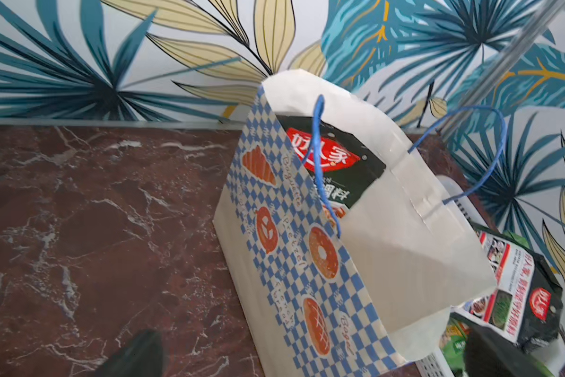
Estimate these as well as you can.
1. Can you say whether moving the gripper left would take it toward the large dark condiment packet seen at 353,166?
no
2. With the large dark condiment packet as the destination, does the checkered paper bag seen at 347,302 travel closer to the camera or farther from the camera?
farther
3. If the gripper were moved to the right, would it end up farther from the checkered paper bag seen at 347,302?
no
4. Which direction in the image, down or up, should the large dark condiment packet be moved toward the checkered paper bag seen at 347,302?
down
